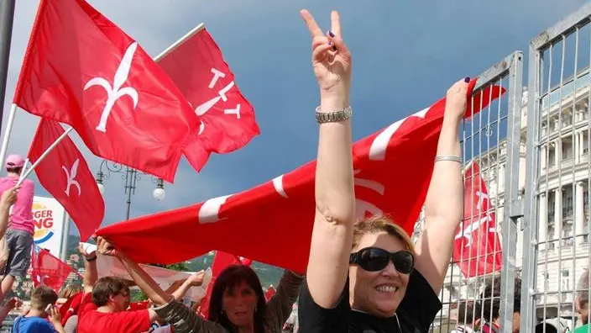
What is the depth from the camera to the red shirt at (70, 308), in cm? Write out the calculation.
Opposite edges: (82, 291), (63, 325)
Physical size across the line of sight ≈ 44.6 cm
Apparent size = √((82 - 63)² + (325 - 291)²) = 39 px
Focal length ≈ 710 px
Distance from the camera = focal length · physical size / apparent size = 710 · 44.6 / 39 = 811.9 cm
